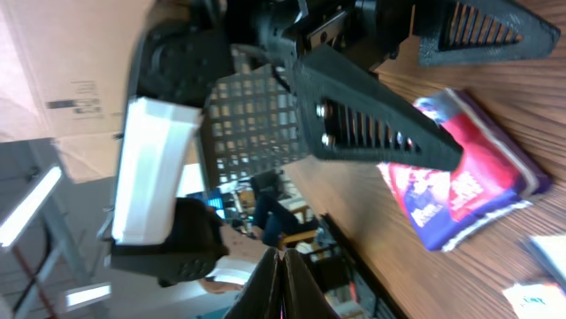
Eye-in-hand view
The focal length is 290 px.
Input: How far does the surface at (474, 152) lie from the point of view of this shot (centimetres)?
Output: Roughly 23 centimetres
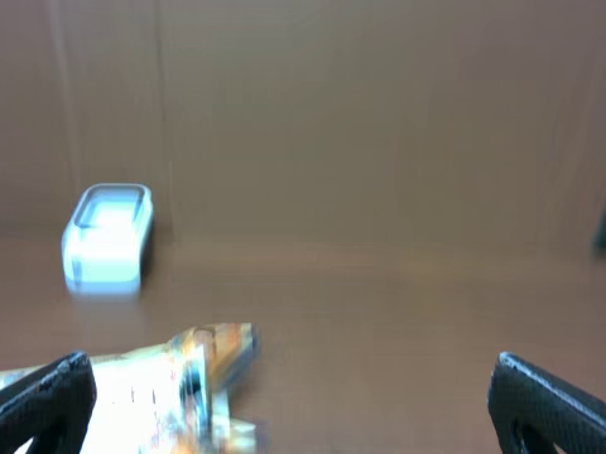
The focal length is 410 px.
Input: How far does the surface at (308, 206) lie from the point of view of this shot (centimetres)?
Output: Roughly 63 centimetres
